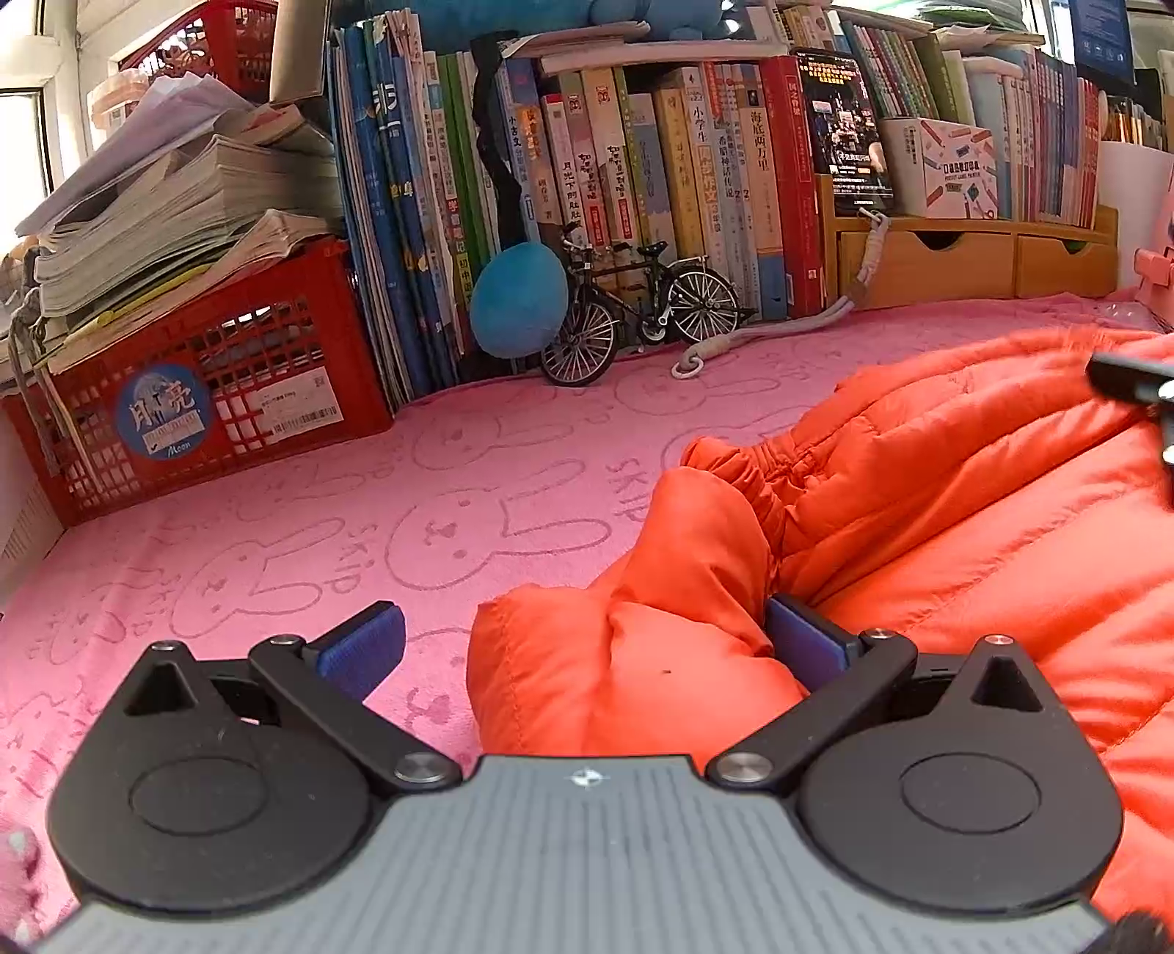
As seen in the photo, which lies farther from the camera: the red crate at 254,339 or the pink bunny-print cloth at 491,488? the red crate
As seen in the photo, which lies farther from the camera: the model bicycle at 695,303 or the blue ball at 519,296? the model bicycle
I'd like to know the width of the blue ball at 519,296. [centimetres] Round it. 6 cm
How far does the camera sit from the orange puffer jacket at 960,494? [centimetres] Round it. 12 cm
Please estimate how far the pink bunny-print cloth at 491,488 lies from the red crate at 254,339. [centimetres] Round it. 21 cm
